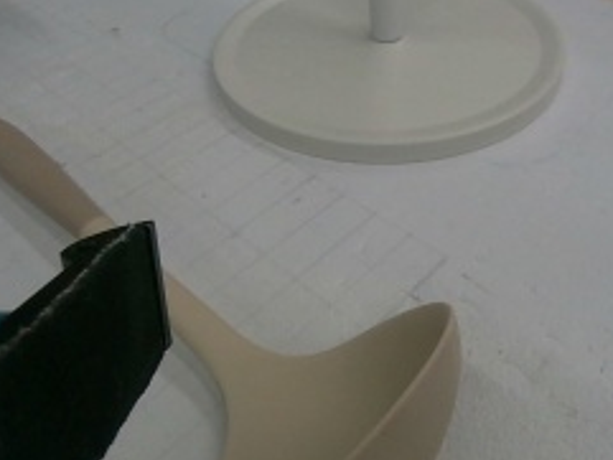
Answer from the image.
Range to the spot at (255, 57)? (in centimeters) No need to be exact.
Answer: 33 cm
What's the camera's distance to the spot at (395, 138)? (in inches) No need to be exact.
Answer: 10 in
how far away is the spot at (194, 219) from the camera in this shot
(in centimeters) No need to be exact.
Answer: 25 cm
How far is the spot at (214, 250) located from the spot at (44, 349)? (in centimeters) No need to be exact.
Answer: 17 cm
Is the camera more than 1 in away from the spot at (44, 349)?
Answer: yes
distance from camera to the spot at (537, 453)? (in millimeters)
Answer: 164 mm
